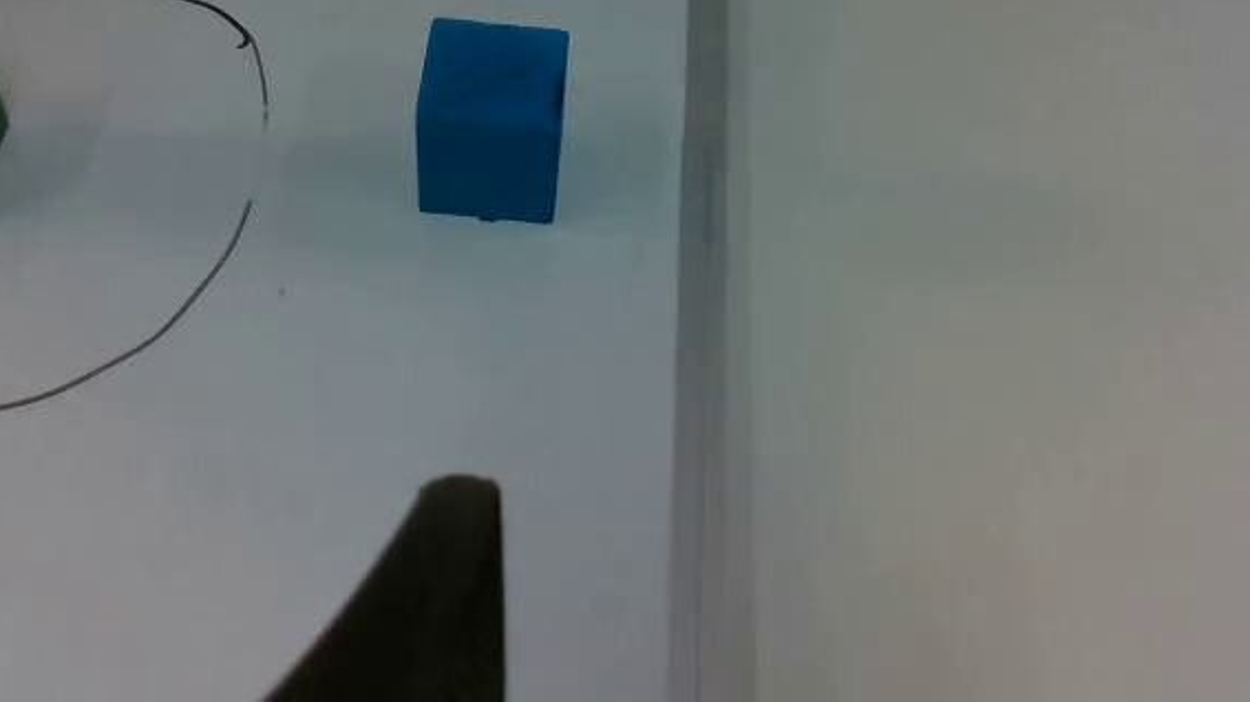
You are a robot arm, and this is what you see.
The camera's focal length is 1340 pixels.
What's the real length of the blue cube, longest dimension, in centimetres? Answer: Somewhere around 6.8 cm.
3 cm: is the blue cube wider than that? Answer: yes
